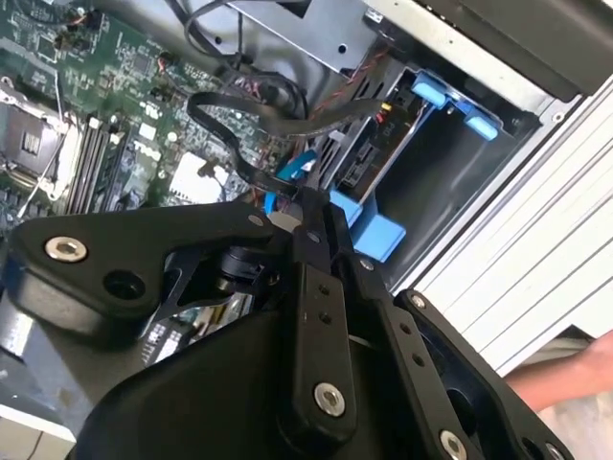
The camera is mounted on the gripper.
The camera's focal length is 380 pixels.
What's the distance to pixel (416, 153) from the camera position?
A. 165 mm
B. 309 mm
=> B
I'd like to know the distance between pixel (557, 386) and pixel (224, 290).
A. 360 mm
B. 667 mm
=> B
depth check: pixel (197, 428) vs pixel (525, 288), which is farther
A. pixel (197, 428)
B. pixel (525, 288)
=> B
